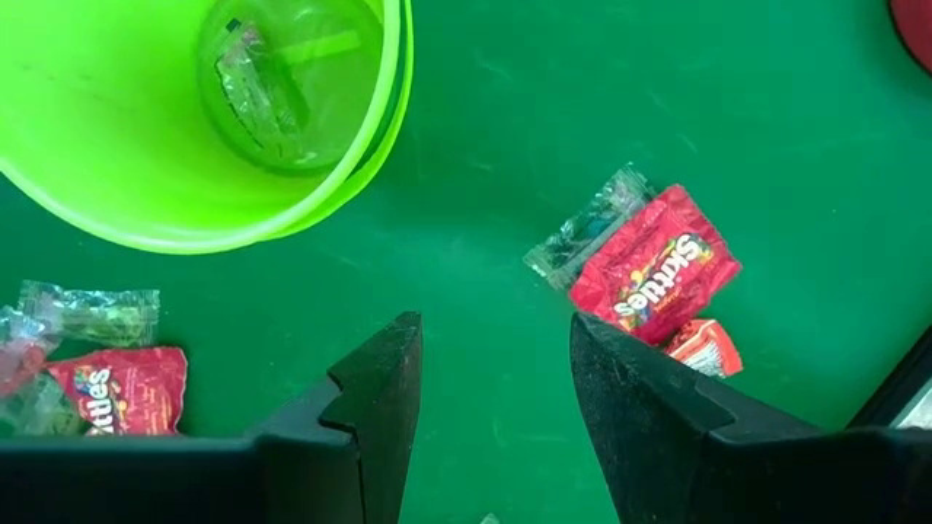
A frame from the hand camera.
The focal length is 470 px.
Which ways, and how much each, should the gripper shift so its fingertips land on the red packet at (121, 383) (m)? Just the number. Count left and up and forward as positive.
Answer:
[+0.215, -0.112, +0.139]
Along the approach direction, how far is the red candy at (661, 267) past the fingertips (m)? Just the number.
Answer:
0.146
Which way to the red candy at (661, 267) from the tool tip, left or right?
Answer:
right
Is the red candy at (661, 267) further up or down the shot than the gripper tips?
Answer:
up
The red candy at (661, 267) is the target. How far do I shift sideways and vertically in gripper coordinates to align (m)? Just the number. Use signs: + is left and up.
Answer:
[-0.098, -0.039]
